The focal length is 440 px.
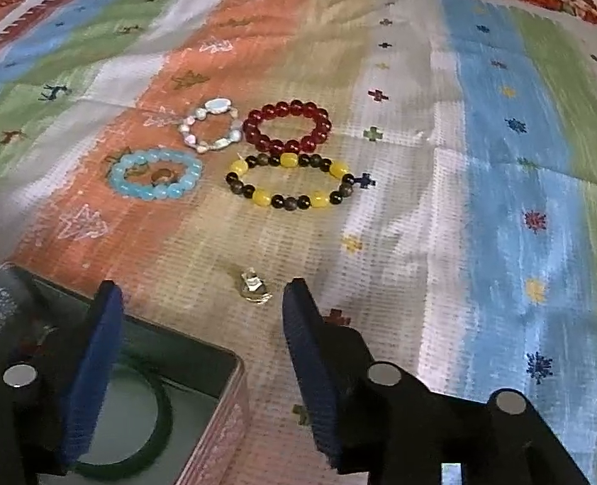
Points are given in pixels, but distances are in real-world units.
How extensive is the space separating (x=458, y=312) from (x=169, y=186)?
22.5 cm

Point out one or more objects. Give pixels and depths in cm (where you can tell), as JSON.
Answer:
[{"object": "green bangle", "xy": [152, 442]}, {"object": "open metal tin", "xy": [203, 463], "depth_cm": 15.0}, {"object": "light blue bracelet", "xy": [155, 173]}, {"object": "dark red bracelet", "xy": [288, 125]}]

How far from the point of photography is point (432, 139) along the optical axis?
354 mm

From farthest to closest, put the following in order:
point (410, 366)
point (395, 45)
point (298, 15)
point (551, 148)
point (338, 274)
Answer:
point (298, 15) → point (395, 45) → point (551, 148) → point (338, 274) → point (410, 366)

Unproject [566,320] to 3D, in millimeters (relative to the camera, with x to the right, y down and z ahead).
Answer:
(189, 59, 260)

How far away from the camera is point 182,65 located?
1.413 feet

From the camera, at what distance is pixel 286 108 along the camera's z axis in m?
0.376

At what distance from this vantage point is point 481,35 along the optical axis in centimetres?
50.1

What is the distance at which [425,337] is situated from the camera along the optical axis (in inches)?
9.68

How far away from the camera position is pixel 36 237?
281 mm

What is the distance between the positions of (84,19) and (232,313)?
524 millimetres

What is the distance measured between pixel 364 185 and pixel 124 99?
9.94 inches

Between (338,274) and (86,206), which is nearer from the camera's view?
(338,274)

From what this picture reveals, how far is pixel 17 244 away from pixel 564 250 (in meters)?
0.414

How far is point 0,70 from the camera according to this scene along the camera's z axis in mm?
437

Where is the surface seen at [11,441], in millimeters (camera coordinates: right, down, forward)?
(-43, 34, 54)

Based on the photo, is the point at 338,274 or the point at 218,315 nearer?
the point at 218,315

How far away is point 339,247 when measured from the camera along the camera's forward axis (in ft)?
0.953
